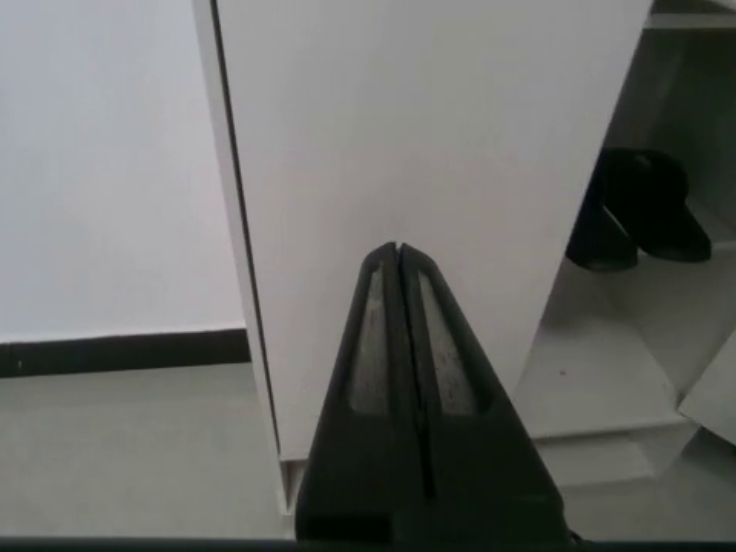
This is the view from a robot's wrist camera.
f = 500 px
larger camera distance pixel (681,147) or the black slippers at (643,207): Pixel (681,147).
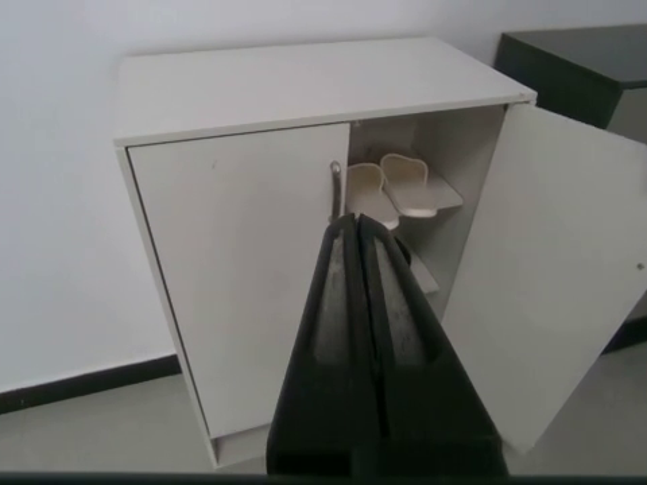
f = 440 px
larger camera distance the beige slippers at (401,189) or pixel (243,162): The beige slippers at (401,189).
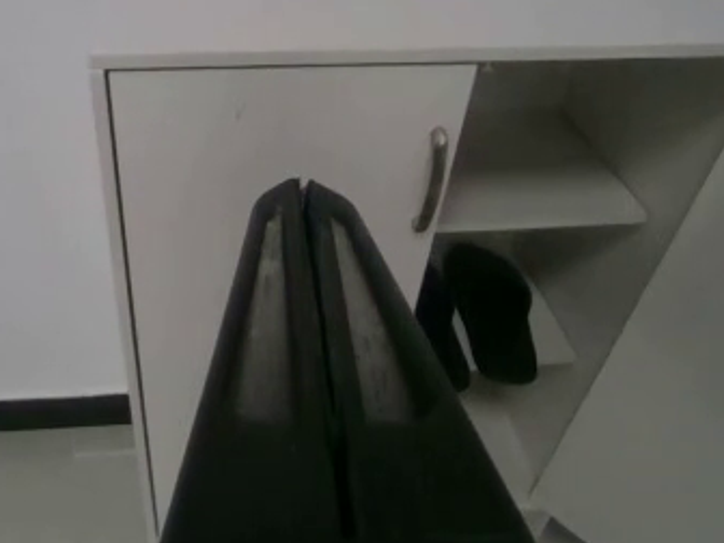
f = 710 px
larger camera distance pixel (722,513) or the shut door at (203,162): Pixel (722,513).
